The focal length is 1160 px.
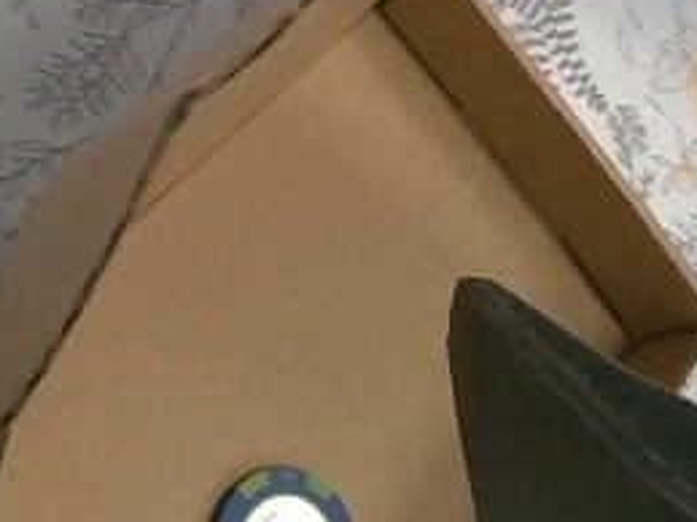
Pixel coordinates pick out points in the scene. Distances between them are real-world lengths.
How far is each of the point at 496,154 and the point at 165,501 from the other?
0.482ft

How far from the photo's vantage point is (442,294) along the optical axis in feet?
1.09

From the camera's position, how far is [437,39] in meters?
0.34

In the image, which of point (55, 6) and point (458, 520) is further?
point (458, 520)

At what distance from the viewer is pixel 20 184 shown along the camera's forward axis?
26.9 cm

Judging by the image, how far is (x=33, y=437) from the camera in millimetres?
258

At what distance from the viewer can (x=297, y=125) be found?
31.5cm

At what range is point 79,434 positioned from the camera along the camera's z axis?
264mm

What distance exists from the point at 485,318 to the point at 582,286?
0.23 m

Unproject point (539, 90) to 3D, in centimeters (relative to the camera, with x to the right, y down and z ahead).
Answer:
(5.3, -4.9, 33.3)

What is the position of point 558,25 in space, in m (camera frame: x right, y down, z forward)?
(0.068, -0.078, 0.386)

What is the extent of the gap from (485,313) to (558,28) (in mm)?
269

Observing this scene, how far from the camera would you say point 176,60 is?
30.1cm

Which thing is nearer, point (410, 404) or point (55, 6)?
point (55, 6)

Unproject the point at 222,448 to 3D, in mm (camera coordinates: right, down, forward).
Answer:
(-31, 45, 284)

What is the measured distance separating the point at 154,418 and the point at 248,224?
0.06 m

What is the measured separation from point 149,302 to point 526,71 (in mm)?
128

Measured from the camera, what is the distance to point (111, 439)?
0.27 metres

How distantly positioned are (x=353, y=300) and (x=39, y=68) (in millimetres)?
103

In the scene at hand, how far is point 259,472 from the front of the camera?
11.36 inches
